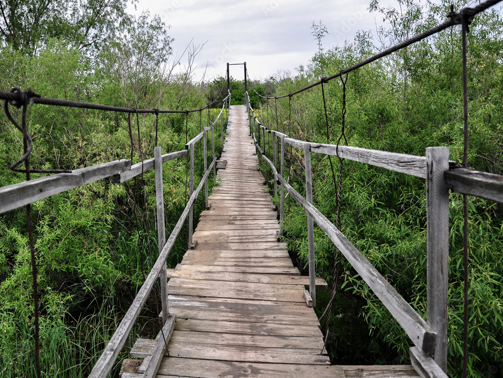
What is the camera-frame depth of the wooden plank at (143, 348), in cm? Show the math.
Edges: (130, 356), (157, 340)
Real size across the line of sight ~ 18.4 cm
Size in pixels = sqrt((157 - 130)**2 + (356 - 340)**2) = 31 px
Focal length ~ 350 px
Depth = focal length * real size / size in pixels = 350 * 18.4 / 31 = 207.7 cm
